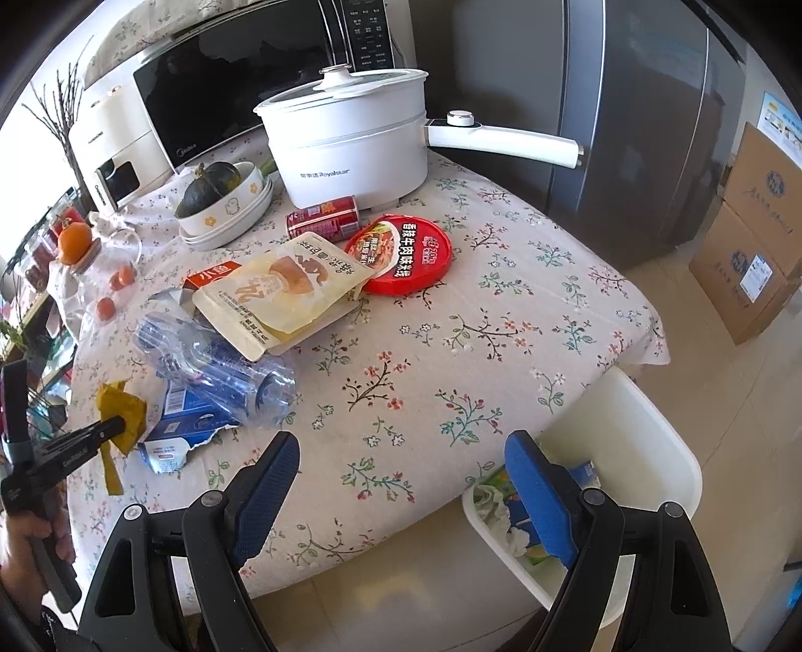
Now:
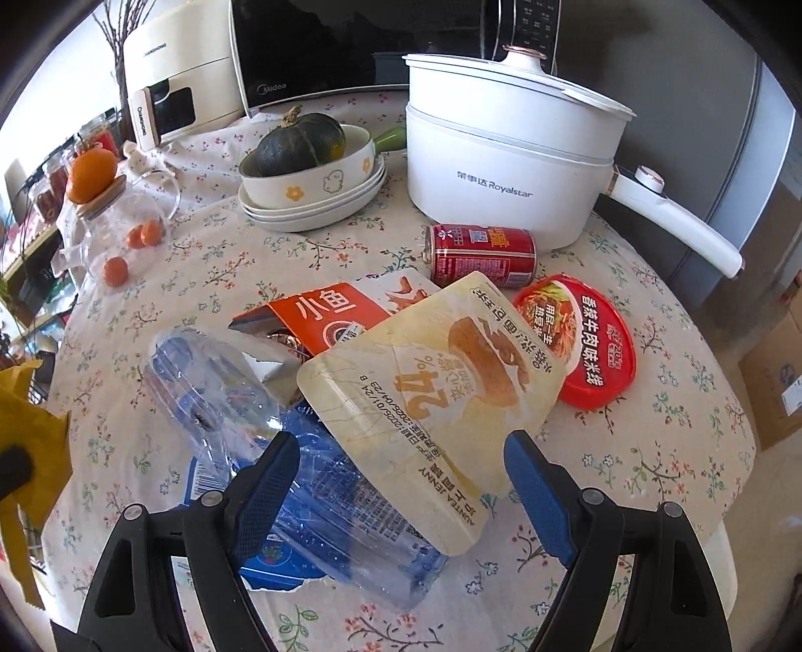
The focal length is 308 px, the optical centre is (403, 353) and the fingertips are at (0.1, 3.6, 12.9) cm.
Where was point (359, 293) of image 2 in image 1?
[235, 263]
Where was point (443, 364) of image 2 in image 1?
[264, 279]
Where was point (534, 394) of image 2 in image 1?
[328, 286]
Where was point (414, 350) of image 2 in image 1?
[248, 276]
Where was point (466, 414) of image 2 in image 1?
[274, 299]
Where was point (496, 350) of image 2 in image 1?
[303, 268]
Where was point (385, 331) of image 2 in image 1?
[235, 272]
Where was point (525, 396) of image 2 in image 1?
[320, 288]
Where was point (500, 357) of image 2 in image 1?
[305, 271]
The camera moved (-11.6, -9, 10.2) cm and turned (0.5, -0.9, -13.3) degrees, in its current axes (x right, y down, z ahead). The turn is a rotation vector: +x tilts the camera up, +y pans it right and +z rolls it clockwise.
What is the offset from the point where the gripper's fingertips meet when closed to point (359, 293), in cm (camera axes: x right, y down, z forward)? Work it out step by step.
In image 1: (235, 263)
Lens distortion: too large to triangulate
Estimated depth ≈ 16.8 cm
Right of the camera = (x − centre x) × depth ÷ focal length = (359 − 403) × 16.8 ÷ 308 = -2.4 cm
Down from the camera = (y − centre y) × depth ÷ focal length = (293 − 353) × 16.8 ÷ 308 = -3.3 cm
From the fingertips = (right, down, depth) − fingertips = (-2.4, -3.3, 16.8) − (0.1, 3.6, 12.9) = (-2.5, -6.9, 3.9) cm
Between the fingers? no
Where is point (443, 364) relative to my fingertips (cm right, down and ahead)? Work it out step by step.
In image 1: (264, 279)
Lens distortion: too large to triangulate
Estimated depth ≈ 14.0 cm
Right of the camera = (x − centre x) × depth ÷ focal length = (443 − 403) × 14.0 ÷ 308 = 1.8 cm
Down from the camera = (y − centre y) × depth ÷ focal length = (364 − 353) × 14.0 ÷ 308 = 0.5 cm
From the fingertips = (right, down, depth) − fingertips = (1.8, 0.5, 14.0) − (0.1, 3.6, 12.9) = (1.7, -3.1, 1.1) cm
Between the fingers? no
